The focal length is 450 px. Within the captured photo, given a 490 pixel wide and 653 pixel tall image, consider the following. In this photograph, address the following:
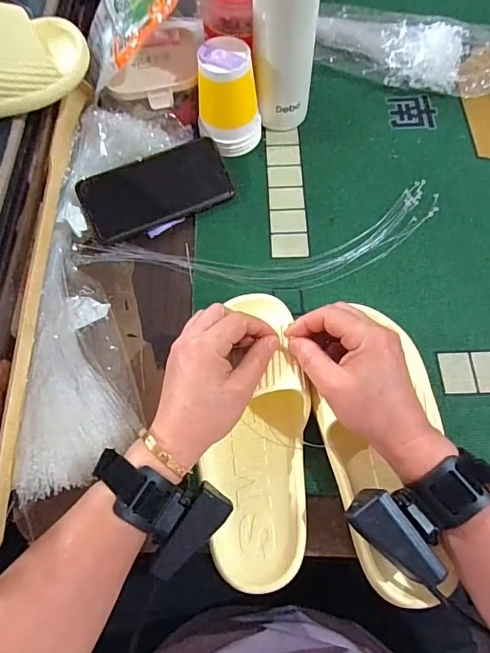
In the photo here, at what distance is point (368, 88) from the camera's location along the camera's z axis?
56.3cm

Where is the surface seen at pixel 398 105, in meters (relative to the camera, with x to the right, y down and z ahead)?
(0.190, -0.273, 0.551)

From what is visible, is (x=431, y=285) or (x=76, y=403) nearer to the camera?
(x=76, y=403)

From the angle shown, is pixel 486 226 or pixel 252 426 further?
pixel 486 226

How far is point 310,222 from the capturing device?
48.5cm

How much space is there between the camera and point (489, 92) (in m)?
0.547

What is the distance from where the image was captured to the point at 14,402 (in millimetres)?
389

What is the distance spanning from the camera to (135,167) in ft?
1.618

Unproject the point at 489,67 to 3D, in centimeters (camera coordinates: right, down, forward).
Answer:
(29.3, -31.1, 53.5)

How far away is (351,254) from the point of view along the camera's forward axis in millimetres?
466

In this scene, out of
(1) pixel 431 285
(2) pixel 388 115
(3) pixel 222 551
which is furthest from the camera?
(2) pixel 388 115

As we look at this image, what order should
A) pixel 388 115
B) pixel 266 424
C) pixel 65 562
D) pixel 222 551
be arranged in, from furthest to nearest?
1. pixel 388 115
2. pixel 266 424
3. pixel 222 551
4. pixel 65 562

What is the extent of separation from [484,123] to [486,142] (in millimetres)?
30

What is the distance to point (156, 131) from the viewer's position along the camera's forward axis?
1.627ft

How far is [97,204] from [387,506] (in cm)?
40.1

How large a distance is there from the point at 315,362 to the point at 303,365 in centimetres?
1.1

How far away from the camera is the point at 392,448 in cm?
31.3

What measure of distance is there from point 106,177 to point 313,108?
26.5 centimetres

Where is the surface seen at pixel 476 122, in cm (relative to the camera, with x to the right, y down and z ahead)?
(27.8, -24.5, 53.5)

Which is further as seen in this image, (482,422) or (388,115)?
(388,115)

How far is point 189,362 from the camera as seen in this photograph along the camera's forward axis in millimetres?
325

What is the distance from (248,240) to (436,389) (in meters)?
0.238

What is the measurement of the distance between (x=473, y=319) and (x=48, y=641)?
428mm
